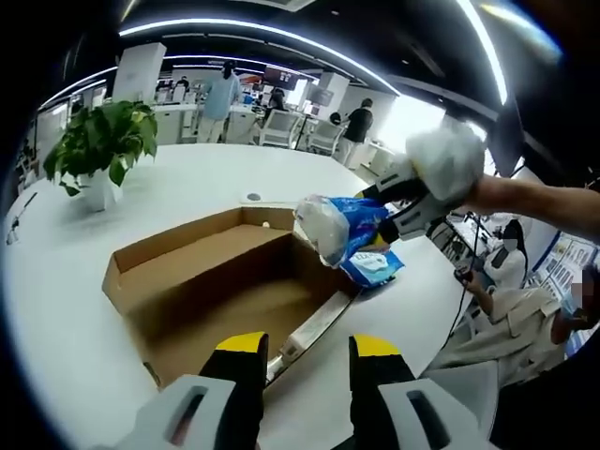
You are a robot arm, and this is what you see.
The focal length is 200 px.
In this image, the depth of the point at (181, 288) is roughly 19.7 cm.
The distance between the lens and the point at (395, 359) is 7.4 cm.
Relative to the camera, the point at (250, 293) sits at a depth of 31.4 cm.
